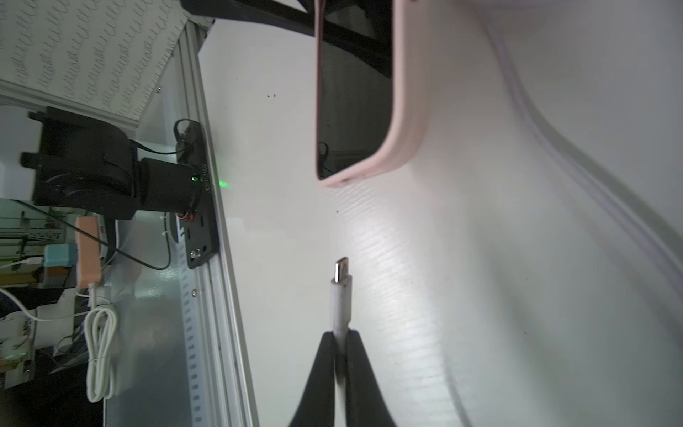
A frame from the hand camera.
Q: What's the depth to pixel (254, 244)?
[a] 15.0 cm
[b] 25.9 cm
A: b
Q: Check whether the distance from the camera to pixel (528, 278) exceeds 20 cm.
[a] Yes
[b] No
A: b
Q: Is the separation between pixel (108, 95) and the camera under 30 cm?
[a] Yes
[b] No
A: b
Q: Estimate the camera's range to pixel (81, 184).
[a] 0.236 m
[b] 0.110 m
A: a
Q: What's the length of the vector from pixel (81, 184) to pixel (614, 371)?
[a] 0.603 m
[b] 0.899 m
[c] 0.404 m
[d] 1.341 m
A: c
